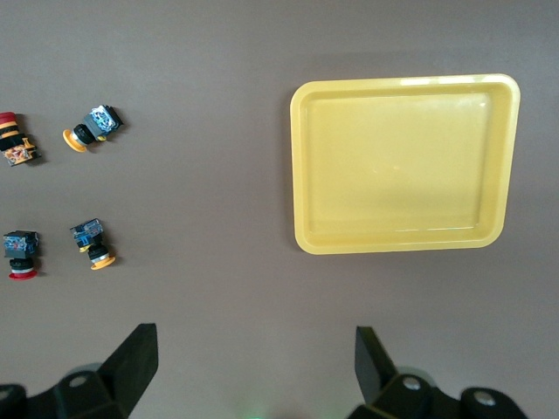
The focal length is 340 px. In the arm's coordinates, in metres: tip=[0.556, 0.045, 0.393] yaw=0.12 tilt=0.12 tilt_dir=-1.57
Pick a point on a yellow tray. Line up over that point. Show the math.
Yellow tray: pixel (403, 161)
Where the gripper would land: (275, 191)
Gap right in the picture: about 0.202 m
Gap up in the picture: about 0.047 m
Picture right, in the arm's axes = (cos(yaw), sin(yaw)) = (cos(0.12), sin(0.12)) = (0.993, 0.120)
Picture up, in the arm's axes = (-sin(yaw), cos(yaw)) = (-0.120, 0.993)
Move = gap right * picture right + gap up * picture up = 0.202 * (0.993, 0.120) + 0.047 * (-0.120, 0.993) = (0.195, 0.071) m
Goal = tip + move = (0.556, 0.045) + (0.195, 0.071) = (0.751, 0.116) m
Length of the move = sqrt(0.195^2 + 0.071^2) = 0.208 m
Lined up already (within 0.02 m)? 0.208 >= 0.02, so no
